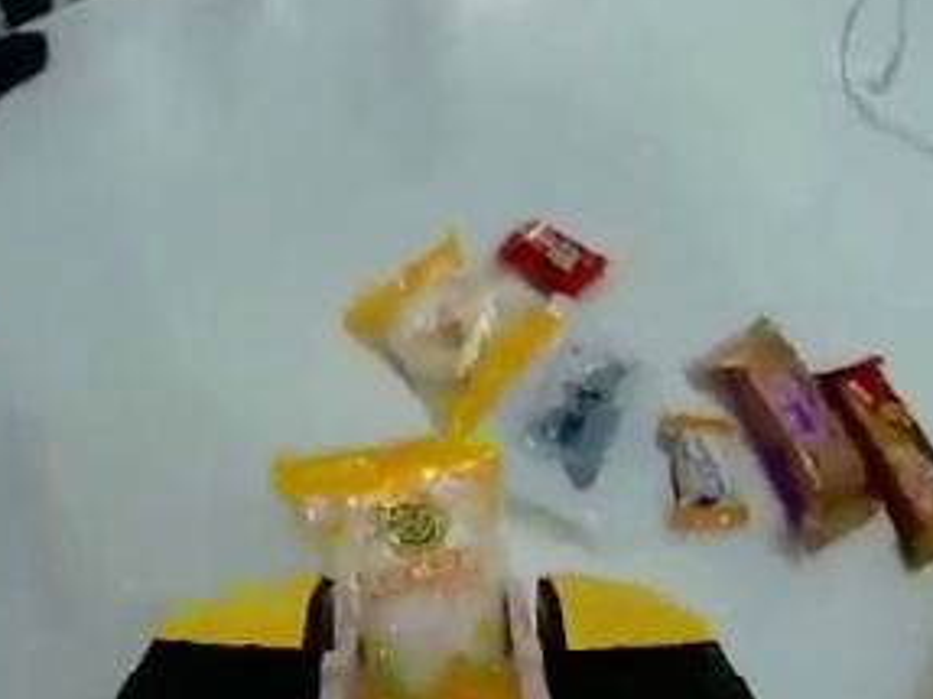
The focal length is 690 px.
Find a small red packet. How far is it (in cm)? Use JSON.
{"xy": [560, 264], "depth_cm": 26.2}
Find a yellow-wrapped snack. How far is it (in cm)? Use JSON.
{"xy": [401, 512], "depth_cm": 13.8}
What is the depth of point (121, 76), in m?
0.415
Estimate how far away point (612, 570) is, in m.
0.193
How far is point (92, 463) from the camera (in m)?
0.225
